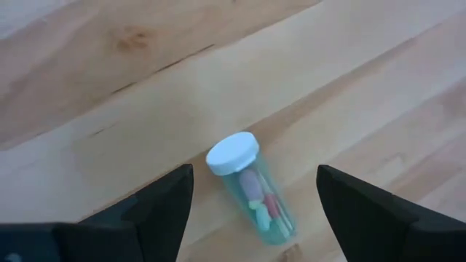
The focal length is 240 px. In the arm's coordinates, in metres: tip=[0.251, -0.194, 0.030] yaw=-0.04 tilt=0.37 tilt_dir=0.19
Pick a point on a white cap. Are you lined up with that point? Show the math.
White cap: pixel (231, 152)
Spot straight below the gripper: (237, 156)
Offset right in the image ~ -0.008 m
Offset up in the image ~ 0.009 m
Image right, in the arm's axes = (cos(yaw), sin(yaw)) = (cos(-0.04), sin(-0.04)) = (0.999, -0.040)
Image up, in the arm's axes = (-sin(yaw), cos(yaw)) = (0.040, 0.999)
Move = offset right * image right + offset up * image up = -0.008 * (0.999, -0.040) + 0.009 * (0.040, 0.999) = (-0.008, 0.009) m
Target = tip + move = (0.251, -0.194) + (-0.008, 0.009) = (0.243, -0.185) m
Distance to move = sqrt((-0.008)**2 + 0.009**2) = 0.012 m
Lined up (within 0.02 m)? 0.012 < 0.02, so yes
